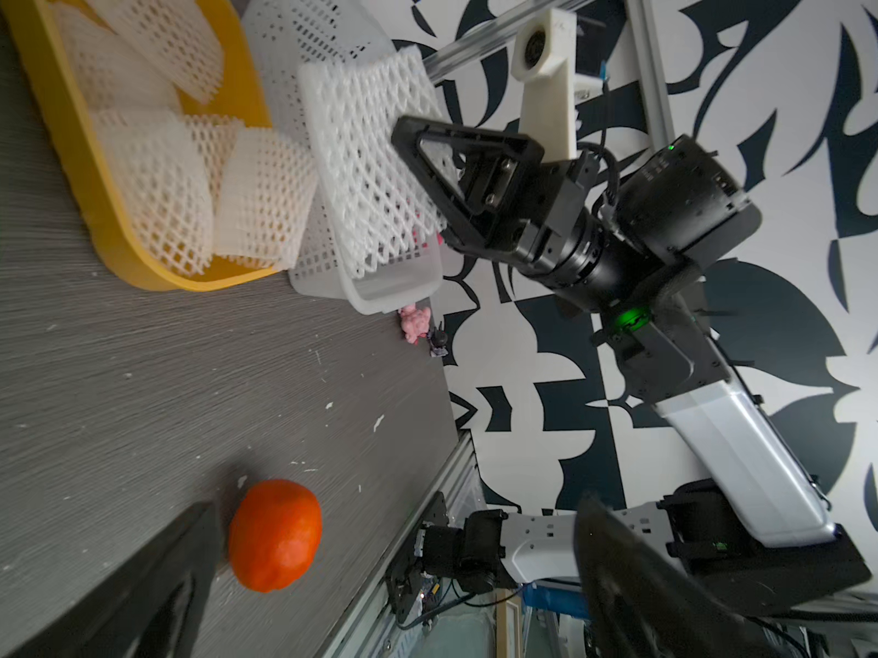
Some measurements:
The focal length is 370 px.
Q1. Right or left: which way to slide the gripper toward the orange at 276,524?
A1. left

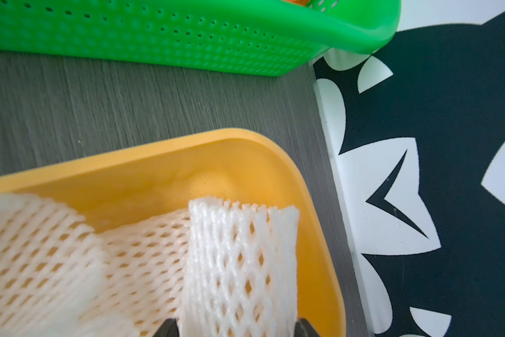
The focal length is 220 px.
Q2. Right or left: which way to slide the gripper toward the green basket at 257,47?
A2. right

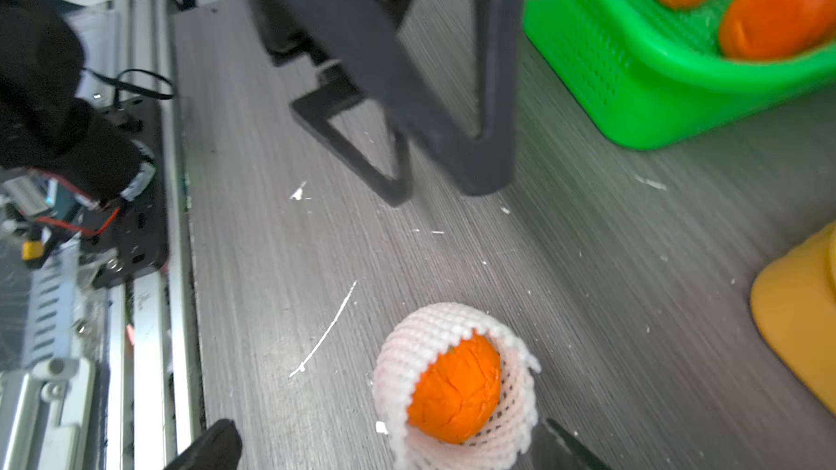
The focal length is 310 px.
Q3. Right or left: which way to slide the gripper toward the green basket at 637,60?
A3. right

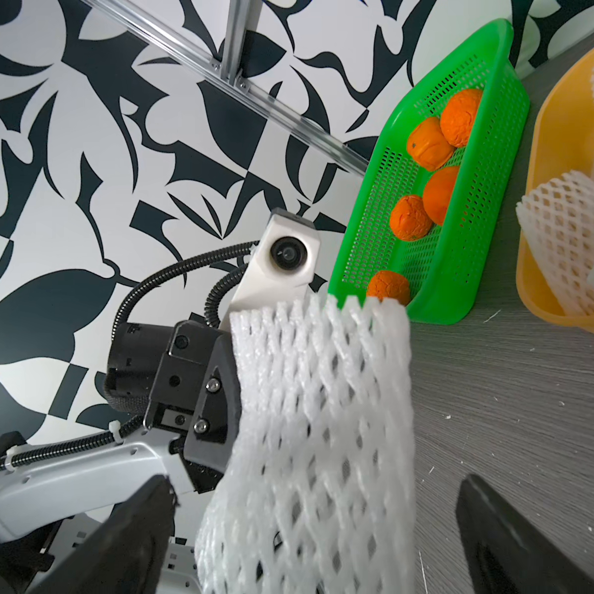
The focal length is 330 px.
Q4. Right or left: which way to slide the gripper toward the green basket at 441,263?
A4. right

